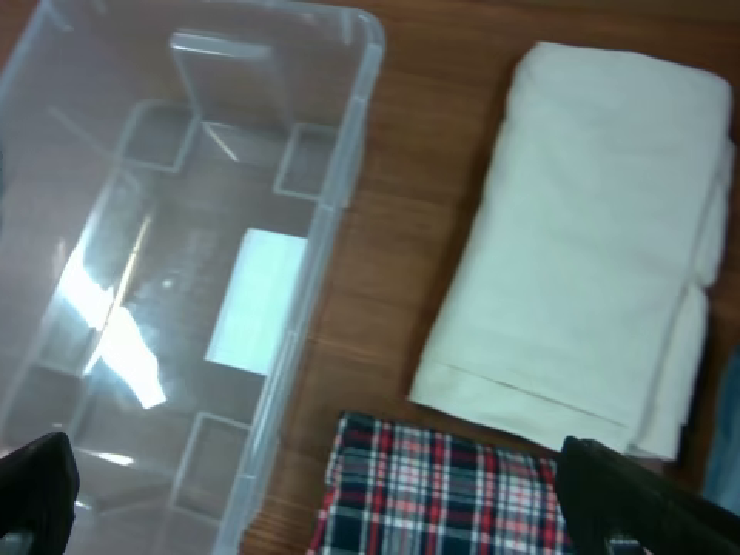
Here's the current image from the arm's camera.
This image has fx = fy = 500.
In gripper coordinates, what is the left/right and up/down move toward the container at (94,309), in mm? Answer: left 210 mm and down 139 mm
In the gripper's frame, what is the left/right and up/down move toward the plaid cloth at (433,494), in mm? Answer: right 70 mm and down 201 mm
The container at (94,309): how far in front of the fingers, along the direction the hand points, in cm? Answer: 31.7 cm
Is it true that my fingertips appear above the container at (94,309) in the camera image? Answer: no
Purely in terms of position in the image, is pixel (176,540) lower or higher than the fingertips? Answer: lower
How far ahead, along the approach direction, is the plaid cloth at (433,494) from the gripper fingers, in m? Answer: 0.172 m
